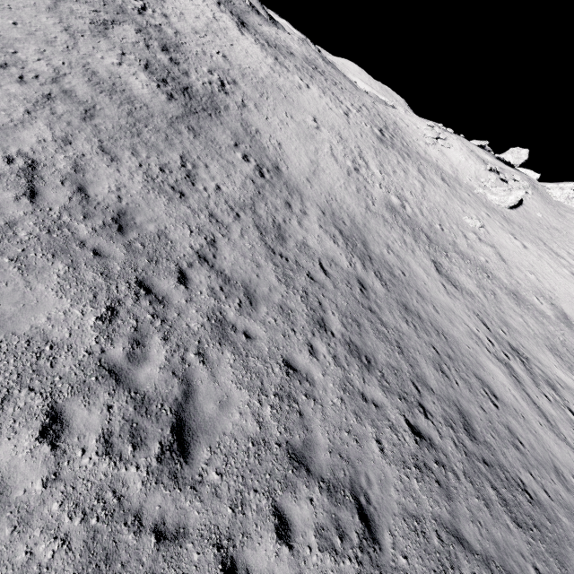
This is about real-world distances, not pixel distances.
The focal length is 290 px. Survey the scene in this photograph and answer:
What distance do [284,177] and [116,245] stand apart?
1023 cm

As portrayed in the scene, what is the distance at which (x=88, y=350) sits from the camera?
5387 millimetres

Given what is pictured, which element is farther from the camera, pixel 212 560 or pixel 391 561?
pixel 391 561

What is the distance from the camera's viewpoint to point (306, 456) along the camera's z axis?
6090mm

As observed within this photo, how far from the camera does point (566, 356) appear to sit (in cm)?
1722

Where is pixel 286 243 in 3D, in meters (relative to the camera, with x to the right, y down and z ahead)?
(-0.02, -1.75, 11.52)

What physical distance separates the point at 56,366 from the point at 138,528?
2.93m

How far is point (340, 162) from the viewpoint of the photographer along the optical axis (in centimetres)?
2111

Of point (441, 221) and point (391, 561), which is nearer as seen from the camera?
point (391, 561)

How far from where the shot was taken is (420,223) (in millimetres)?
21703

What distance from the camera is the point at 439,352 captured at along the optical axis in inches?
464

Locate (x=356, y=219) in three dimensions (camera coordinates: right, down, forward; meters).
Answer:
(4.10, -4.00, 16.94)

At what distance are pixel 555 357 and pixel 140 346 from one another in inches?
860

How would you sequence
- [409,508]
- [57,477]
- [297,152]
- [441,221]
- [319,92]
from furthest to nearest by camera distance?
[319,92], [441,221], [297,152], [409,508], [57,477]

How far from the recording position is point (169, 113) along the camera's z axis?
518 inches

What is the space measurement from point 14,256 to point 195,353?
13.6 ft

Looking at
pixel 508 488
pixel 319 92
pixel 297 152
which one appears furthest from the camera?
pixel 319 92

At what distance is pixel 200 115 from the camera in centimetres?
1455

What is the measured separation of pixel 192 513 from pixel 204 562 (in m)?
0.64

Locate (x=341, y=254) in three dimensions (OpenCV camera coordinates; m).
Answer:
(2.50, -1.51, 13.23)

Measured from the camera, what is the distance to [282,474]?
5.60 metres

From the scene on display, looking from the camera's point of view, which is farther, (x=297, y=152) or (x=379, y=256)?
(x=297, y=152)

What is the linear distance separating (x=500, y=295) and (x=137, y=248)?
2196 centimetres
